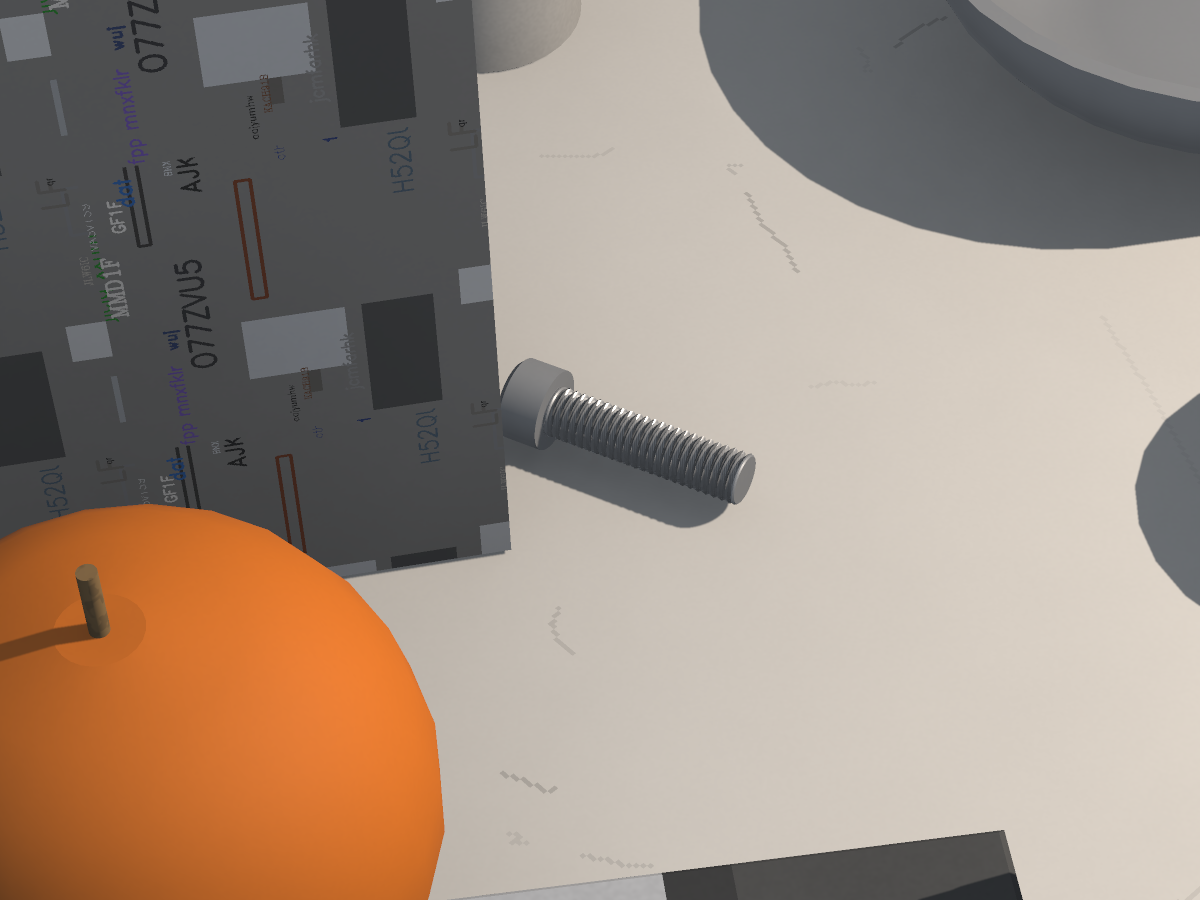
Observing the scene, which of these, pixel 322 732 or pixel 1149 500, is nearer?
pixel 322 732

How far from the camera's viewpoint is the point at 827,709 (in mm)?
429

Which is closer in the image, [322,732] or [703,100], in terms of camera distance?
[322,732]

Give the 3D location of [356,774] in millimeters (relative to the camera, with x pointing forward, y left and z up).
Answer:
(357, 28, -37)

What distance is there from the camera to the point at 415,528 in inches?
17.40

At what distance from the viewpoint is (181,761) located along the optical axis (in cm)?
34.6

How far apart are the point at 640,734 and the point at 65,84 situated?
121 mm

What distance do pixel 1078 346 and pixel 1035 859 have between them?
0.312ft

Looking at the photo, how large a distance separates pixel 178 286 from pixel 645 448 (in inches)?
3.25

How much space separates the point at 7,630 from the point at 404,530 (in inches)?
3.74

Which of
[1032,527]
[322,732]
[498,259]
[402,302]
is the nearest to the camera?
[322,732]

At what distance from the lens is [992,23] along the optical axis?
47.8cm

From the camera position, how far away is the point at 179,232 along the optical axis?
0.393 metres

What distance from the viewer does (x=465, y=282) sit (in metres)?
0.408

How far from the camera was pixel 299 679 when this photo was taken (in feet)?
1.169

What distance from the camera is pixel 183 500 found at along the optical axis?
429mm

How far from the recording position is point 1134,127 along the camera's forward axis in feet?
1.565

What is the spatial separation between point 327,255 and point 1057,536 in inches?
4.66

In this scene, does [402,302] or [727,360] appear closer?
[402,302]

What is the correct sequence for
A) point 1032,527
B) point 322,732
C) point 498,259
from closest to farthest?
point 322,732 < point 1032,527 < point 498,259

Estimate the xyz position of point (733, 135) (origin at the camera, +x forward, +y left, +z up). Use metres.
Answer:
(0.509, -0.022, 0.051)

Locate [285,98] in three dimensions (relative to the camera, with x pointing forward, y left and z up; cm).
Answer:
(38.0, 3.8, 4.3)

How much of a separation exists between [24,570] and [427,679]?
0.085 m
